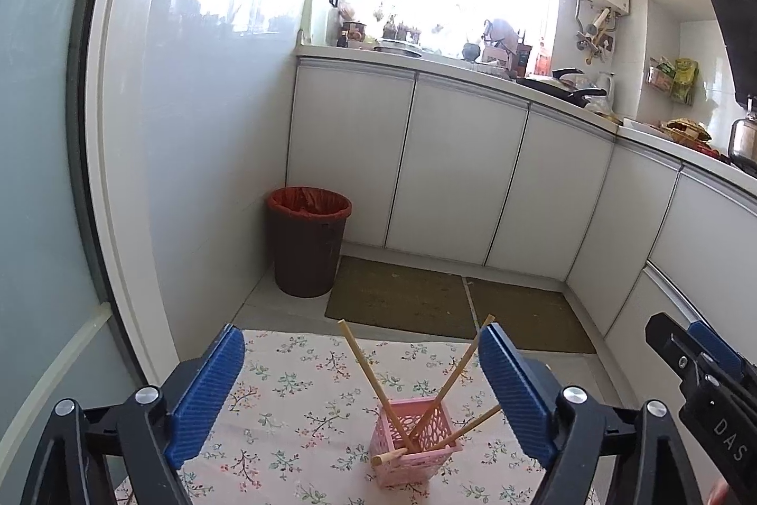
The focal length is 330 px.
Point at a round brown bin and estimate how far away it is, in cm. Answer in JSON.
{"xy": [307, 241], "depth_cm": 92.8}
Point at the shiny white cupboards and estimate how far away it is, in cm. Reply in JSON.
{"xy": [464, 177], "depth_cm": 107.2}
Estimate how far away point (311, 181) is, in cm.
114.6
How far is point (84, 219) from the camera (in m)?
0.215
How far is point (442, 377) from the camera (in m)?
0.478
